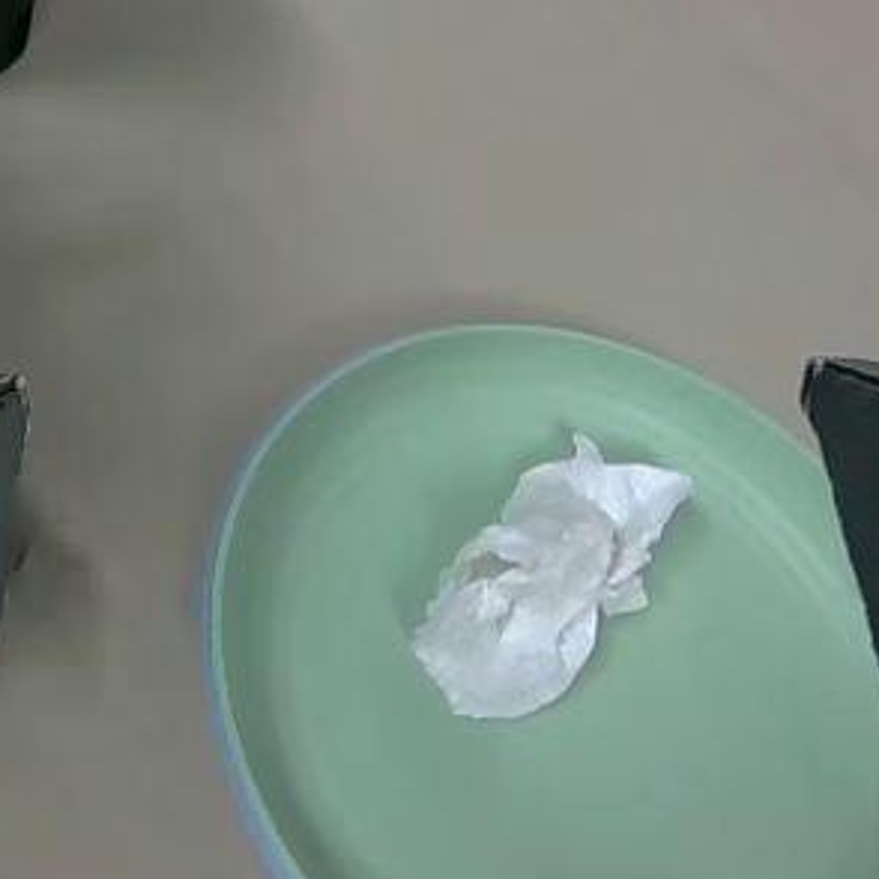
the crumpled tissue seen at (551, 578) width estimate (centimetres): 3.5
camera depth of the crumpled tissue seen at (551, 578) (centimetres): 28.9
